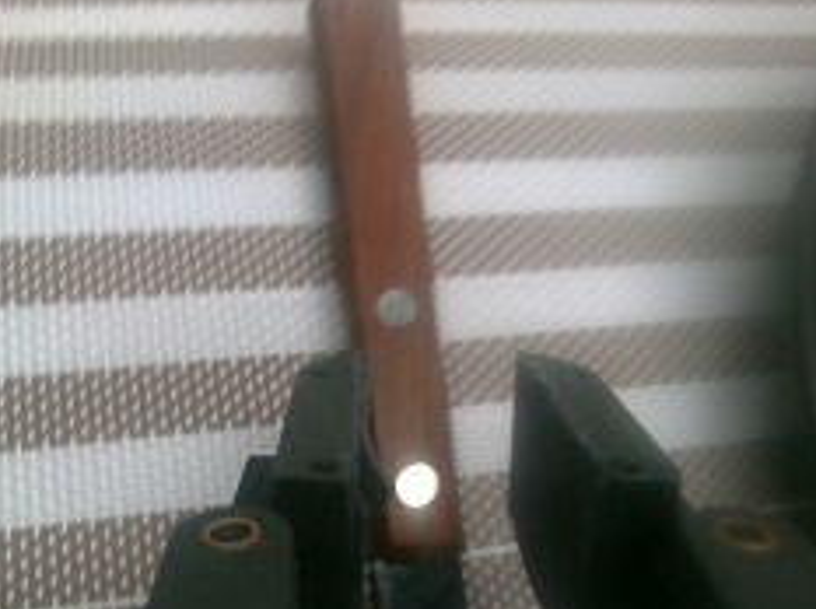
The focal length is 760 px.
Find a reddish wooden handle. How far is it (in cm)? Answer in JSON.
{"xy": [362, 190], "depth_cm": 11.0}
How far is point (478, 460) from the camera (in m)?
0.12
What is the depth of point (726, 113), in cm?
15.2
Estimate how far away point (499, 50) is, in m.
0.15
